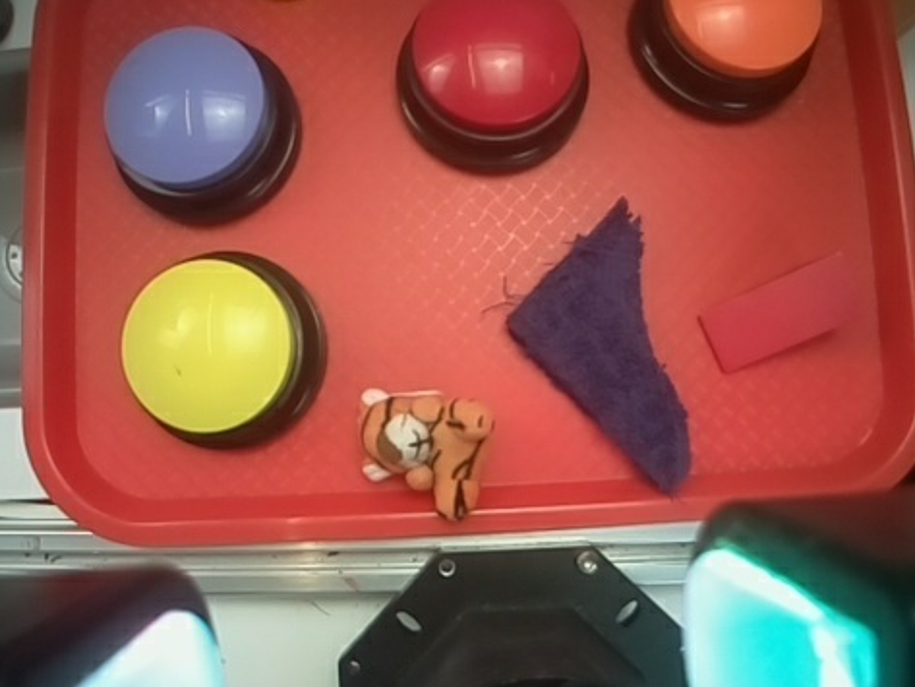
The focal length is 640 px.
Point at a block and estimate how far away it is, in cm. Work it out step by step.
Pixel: (778, 310)
Edge pixels: (771, 280), (800, 345)
Apparent span = √((800 − 771)² + (345 − 280)²) = 71 px
Real span ≈ 3.2 cm
Depth = focal length × real span / apparent span = 640 × 3.2 / 71 = 28.8 cm
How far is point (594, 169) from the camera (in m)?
0.293
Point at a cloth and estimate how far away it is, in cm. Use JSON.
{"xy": [606, 343], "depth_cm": 27.1}
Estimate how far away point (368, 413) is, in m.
0.273
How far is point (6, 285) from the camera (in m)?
0.283
